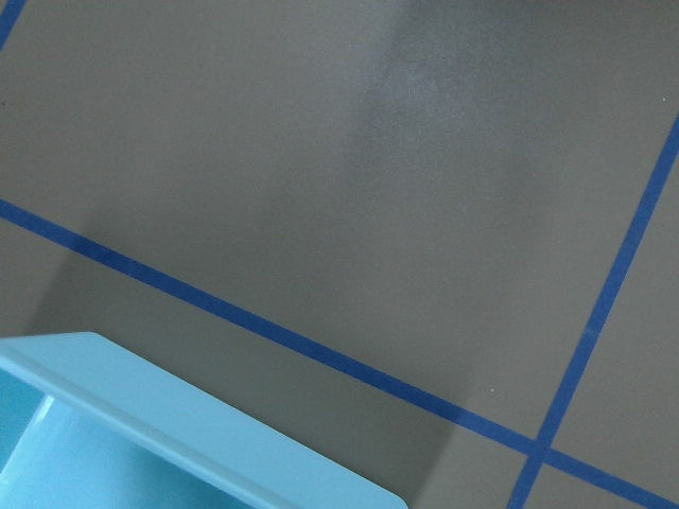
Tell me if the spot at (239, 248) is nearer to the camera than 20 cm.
No
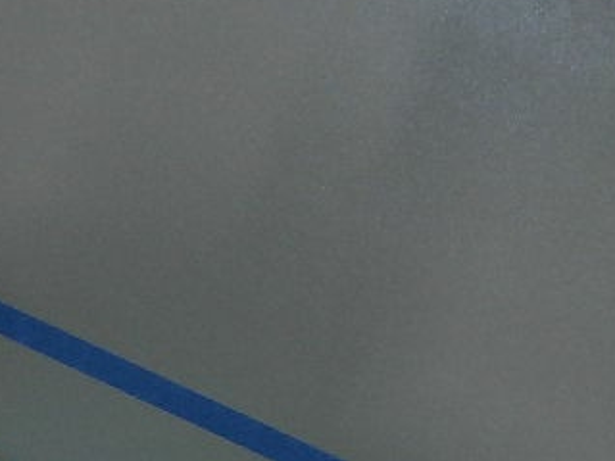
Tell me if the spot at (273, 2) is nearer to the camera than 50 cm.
Yes
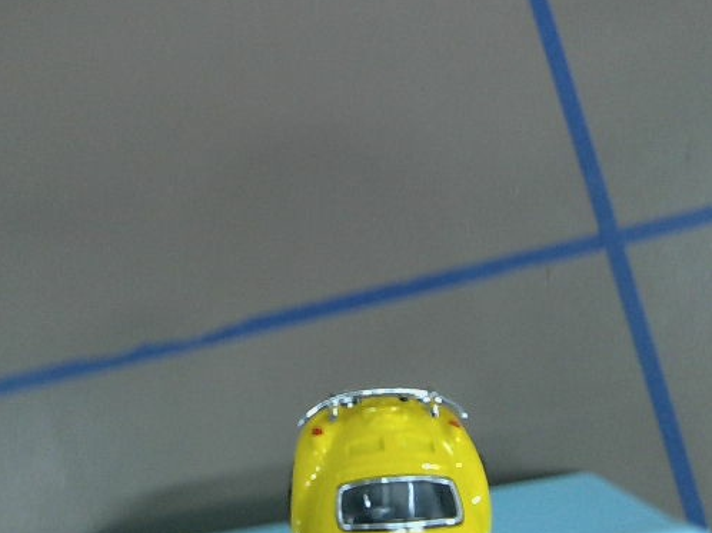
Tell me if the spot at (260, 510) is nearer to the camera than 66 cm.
Yes
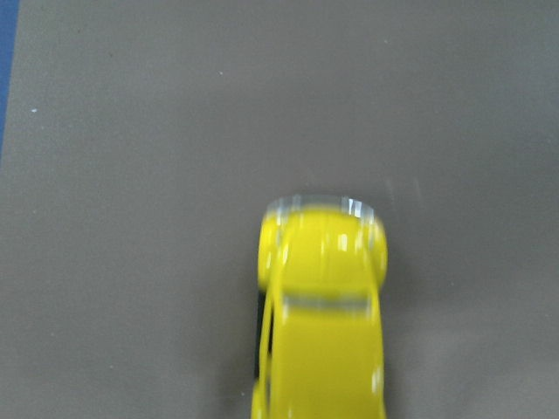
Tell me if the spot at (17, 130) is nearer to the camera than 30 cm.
Yes
